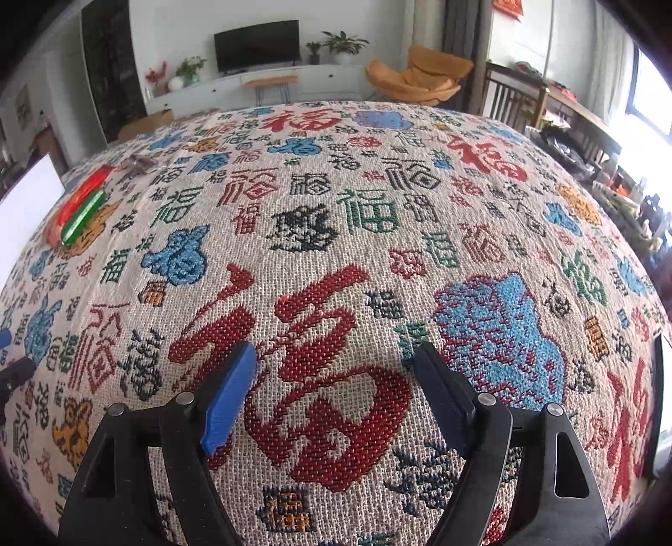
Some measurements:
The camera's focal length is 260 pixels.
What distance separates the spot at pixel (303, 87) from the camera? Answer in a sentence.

I'd say 201.8 cm.

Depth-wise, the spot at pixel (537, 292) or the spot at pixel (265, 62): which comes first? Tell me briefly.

the spot at pixel (537, 292)

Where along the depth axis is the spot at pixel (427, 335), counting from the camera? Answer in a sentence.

The depth is 12.4 cm.

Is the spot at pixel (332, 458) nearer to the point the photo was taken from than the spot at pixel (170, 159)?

Yes.

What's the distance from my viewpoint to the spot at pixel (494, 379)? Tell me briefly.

Close to 10.7 cm.

